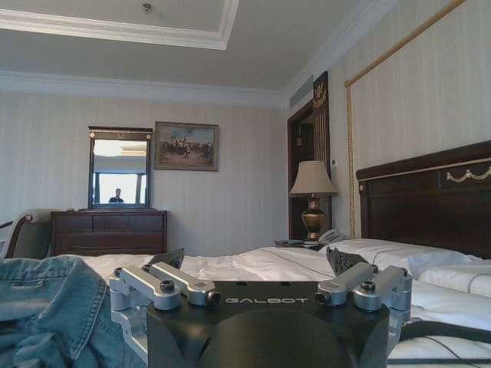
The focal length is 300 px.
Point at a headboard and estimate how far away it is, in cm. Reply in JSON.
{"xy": [423, 199], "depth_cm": 171.4}
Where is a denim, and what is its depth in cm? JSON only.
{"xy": [57, 325], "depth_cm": 39.5}
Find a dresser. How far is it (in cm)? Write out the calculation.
Pixel: (90, 231)
Endpoints: (53, 233), (167, 231)
Size in pixels = √((167 - 53)² + (233 - 231)²) = 114 px
True size ≈ 113.8 cm
Depth = focal length · true size / size in pixels = 300 · 113.8 / 114 = 299.5 cm
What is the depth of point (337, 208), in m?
2.755
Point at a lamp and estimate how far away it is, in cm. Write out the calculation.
Pixel: (312, 180)
Endpoints: (303, 162), (323, 222)
Size in pixels = √((323 - 303)² + (222 - 162)²) = 63 px
True size ≈ 57.5 cm
Depth = focal length · true size / size in pixels = 300 · 57.5 / 63 = 273.8 cm
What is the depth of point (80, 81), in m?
3.654
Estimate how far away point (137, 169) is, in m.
3.694
